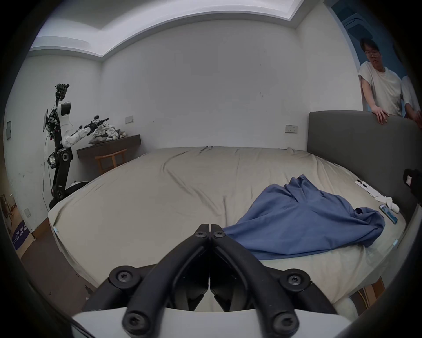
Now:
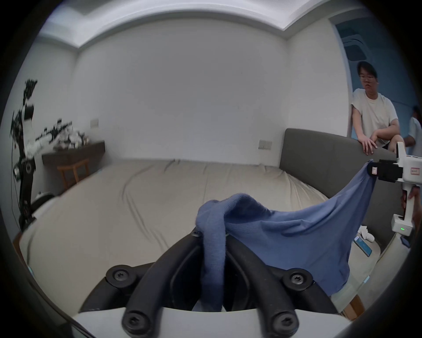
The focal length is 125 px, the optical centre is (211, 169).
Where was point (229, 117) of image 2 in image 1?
[255, 104]
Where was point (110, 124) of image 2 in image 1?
[144, 119]
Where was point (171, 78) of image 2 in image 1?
[198, 74]
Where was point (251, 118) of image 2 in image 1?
[275, 104]
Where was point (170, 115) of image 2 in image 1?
[201, 106]
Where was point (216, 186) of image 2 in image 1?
[248, 162]
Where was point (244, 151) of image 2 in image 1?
[272, 135]
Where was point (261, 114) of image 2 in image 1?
[284, 100]
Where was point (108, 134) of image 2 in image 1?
[142, 129]
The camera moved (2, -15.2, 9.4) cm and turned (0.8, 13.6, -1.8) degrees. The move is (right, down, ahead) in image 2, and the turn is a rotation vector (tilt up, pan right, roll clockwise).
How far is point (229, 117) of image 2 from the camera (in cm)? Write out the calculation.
Match in image 1: (255, 104)
Lens distortion: too large to triangulate
Depth by eye ≈ 125.1 cm
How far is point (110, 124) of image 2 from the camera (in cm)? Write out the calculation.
Match in image 1: (144, 119)
Lens distortion: too large to triangulate
Depth by eye ≈ 112.6 cm
